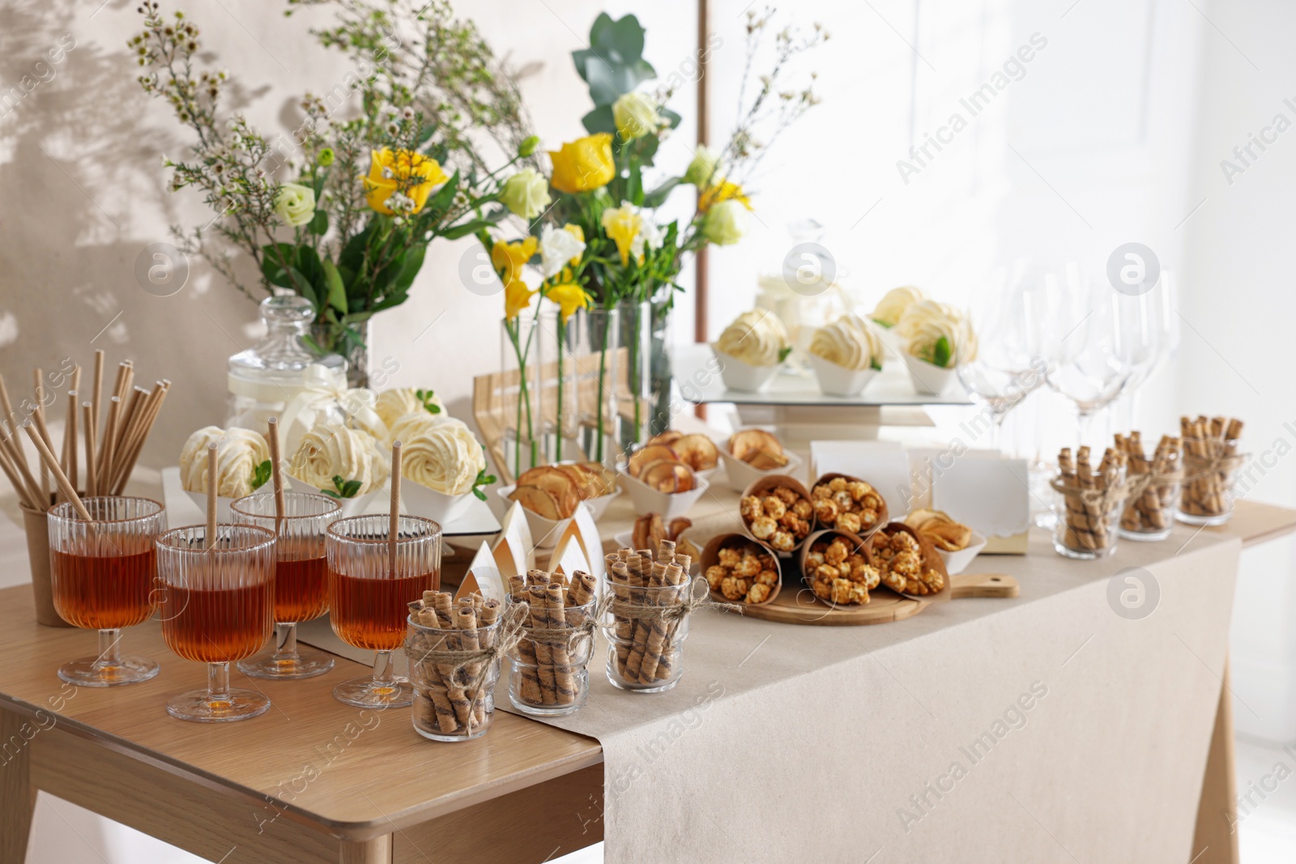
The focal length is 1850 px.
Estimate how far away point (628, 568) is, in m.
1.296
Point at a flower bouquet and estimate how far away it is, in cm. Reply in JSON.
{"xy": [630, 207], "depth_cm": 169.0}
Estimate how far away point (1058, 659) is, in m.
1.557
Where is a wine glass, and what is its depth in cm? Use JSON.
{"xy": [379, 596], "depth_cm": 124.9}
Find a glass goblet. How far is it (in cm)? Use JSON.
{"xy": [292, 578], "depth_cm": 129.9}
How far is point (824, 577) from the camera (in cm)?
147.6
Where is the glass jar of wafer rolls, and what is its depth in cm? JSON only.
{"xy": [552, 641], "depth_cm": 123.2}
